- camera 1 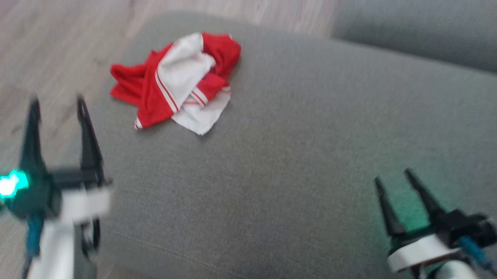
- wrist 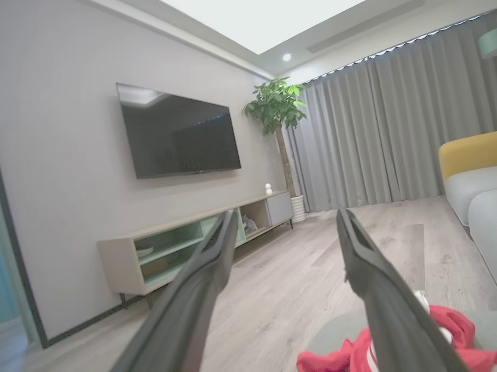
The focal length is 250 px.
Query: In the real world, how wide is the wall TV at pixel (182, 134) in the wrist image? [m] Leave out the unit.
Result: 0.72
